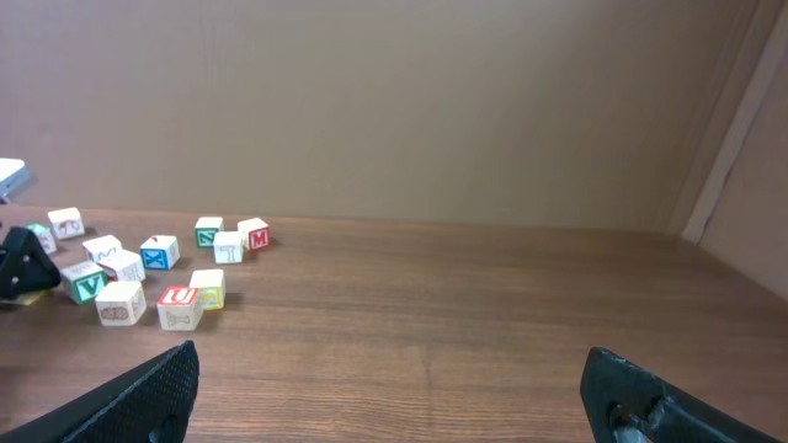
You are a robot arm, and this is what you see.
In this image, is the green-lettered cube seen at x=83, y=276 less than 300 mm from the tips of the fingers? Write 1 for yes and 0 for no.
0
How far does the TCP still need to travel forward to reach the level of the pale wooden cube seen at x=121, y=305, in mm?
About 229 mm
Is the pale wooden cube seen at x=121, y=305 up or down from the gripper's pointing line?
Down
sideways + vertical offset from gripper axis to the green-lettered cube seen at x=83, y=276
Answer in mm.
Left by 310 mm and down by 144 mm
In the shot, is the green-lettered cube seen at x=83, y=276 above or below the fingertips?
Above
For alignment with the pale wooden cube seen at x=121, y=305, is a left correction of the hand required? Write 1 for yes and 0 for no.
1
